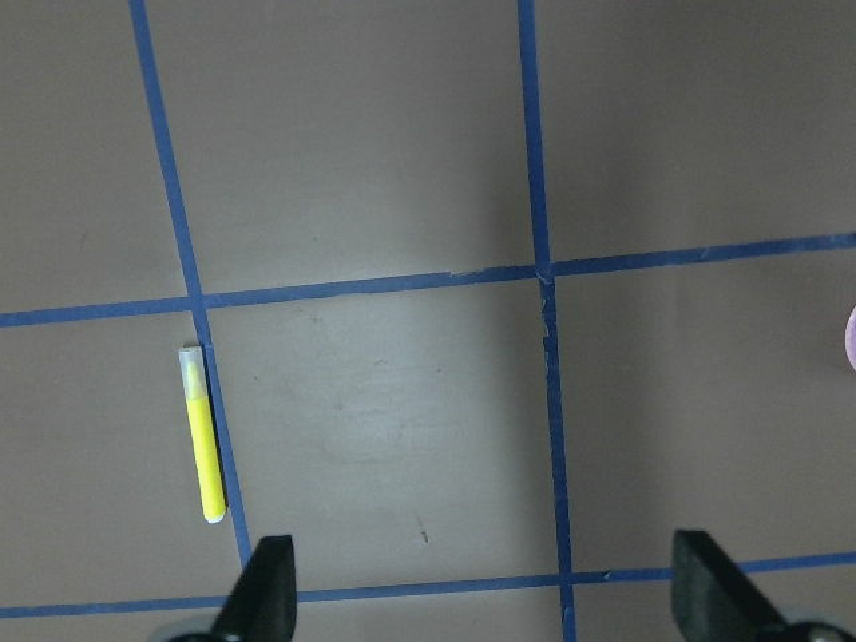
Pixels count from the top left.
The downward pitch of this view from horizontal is 77°.
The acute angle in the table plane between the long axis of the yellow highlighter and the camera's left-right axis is 86°.
